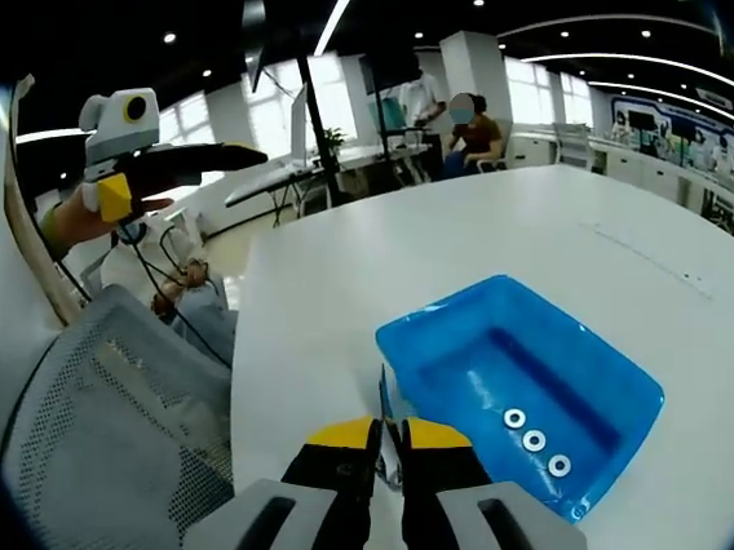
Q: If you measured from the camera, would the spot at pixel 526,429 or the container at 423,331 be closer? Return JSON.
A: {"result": "spot at pixel 526,429"}
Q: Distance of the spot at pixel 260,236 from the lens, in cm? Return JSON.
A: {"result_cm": 62.5}
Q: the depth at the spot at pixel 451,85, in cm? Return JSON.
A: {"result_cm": 299.2}
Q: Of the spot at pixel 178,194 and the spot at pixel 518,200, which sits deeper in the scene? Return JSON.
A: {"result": "spot at pixel 178,194"}
